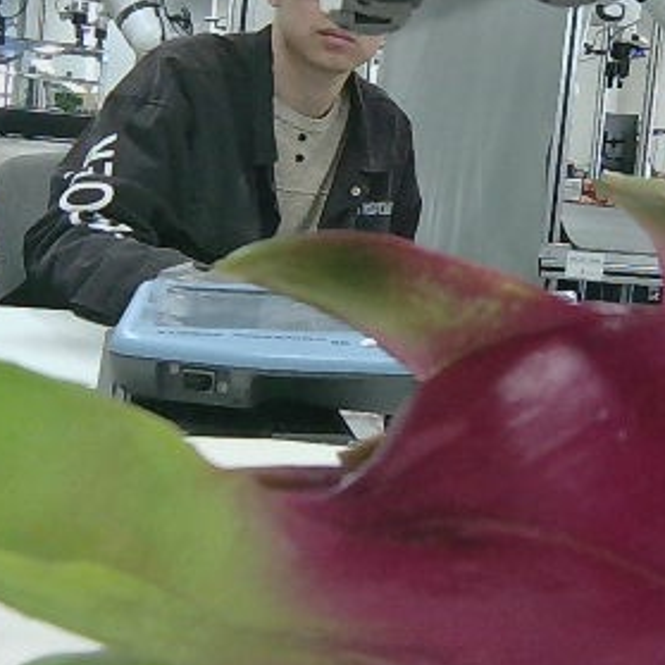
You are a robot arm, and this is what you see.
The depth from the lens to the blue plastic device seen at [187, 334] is 0.53 m.
